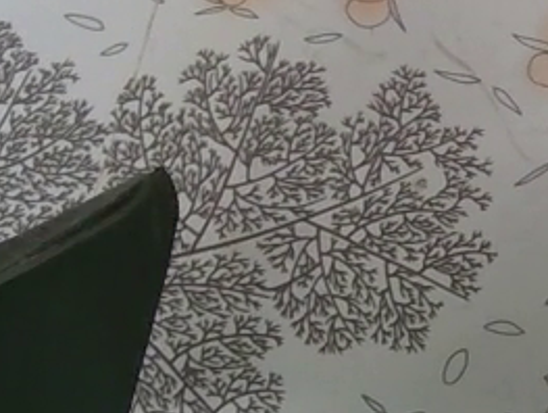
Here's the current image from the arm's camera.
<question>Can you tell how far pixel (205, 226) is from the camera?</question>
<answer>17.7 centimeters</answer>
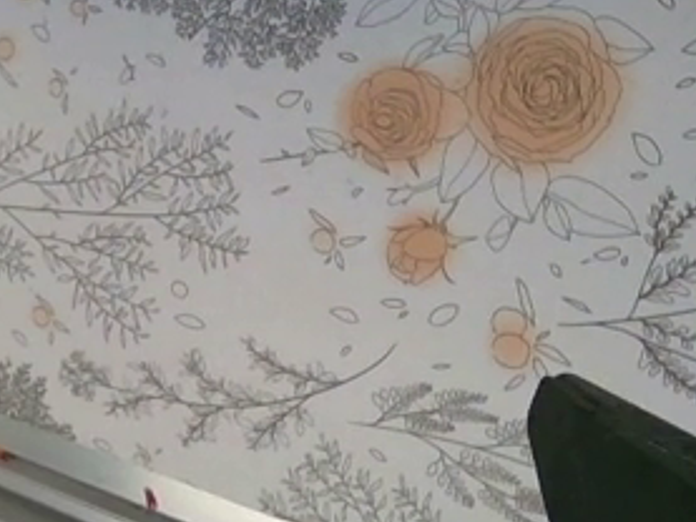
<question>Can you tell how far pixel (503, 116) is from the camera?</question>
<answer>27.2 centimeters</answer>
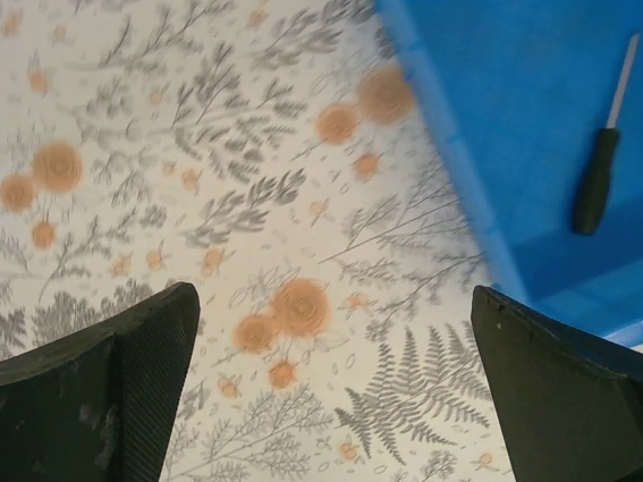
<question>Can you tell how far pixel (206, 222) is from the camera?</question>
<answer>34.5 centimeters</answer>
